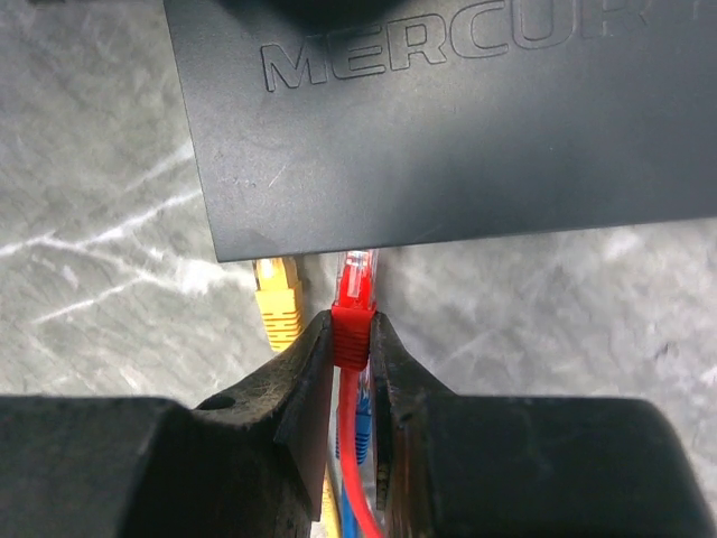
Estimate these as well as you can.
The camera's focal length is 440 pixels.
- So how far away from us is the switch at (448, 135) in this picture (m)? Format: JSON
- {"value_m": 0.107}
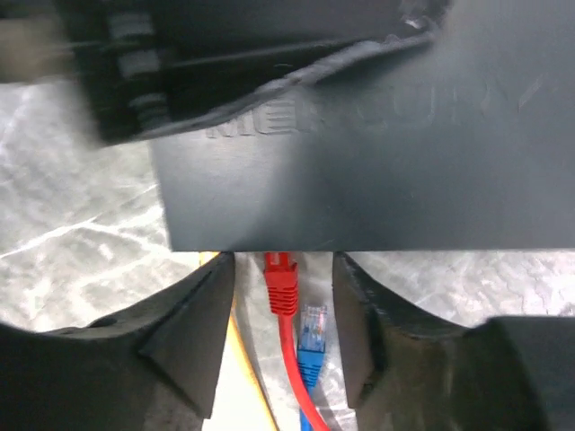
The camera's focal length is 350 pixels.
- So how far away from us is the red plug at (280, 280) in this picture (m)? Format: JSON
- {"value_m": 0.146}
